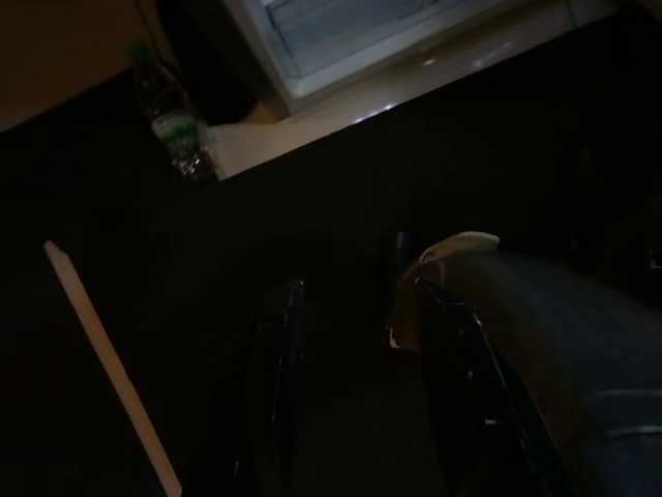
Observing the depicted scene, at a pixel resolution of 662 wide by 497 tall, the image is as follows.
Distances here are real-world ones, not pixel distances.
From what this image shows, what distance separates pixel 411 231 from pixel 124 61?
0.55m

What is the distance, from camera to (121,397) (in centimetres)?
76.7

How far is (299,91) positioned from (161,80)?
0.754 ft

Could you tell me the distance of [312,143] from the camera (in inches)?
28.01

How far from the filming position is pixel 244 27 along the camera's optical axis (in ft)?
1.19

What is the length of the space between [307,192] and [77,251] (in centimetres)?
41.6

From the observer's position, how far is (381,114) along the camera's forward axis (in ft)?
2.34

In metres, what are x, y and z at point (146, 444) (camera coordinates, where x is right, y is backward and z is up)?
(-0.350, -0.776, -0.365)

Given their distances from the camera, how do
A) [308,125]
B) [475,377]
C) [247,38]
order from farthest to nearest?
[308,125] → [247,38] → [475,377]

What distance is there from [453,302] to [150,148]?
2.339 feet

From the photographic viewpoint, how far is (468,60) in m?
0.70

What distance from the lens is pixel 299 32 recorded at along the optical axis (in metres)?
0.50

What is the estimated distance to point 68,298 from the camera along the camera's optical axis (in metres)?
0.74

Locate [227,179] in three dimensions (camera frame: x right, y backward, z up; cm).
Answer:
(-18.2, -71.1, 11.5)

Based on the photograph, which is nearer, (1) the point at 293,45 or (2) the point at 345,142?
(1) the point at 293,45

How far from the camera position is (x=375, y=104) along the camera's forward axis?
2.309 feet

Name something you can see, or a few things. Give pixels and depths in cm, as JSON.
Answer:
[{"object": "green-labelled bottle", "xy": [173, 118], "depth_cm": 64.7}]

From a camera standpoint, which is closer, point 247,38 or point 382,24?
point 247,38
